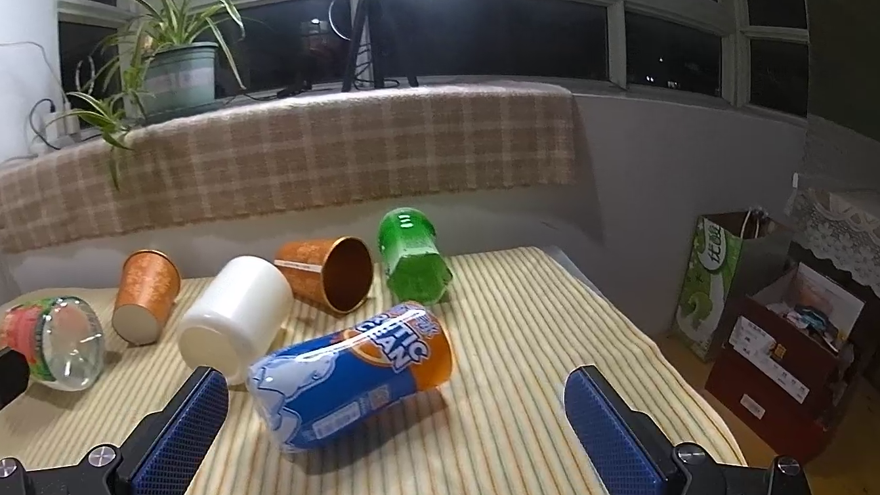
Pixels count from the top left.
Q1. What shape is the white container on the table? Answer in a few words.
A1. Roughly cylindrical, with rounded edges

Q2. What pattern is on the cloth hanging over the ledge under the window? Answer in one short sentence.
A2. It has a plaid pattern in brown and beige tones.

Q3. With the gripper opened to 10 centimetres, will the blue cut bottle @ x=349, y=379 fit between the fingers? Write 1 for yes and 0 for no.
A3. 1

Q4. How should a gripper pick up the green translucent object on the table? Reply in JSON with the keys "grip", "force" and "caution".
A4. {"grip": "close the fingers across its sides", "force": "gentle", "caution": "it looks like thin plastic, so squeezing hard could crush it"}

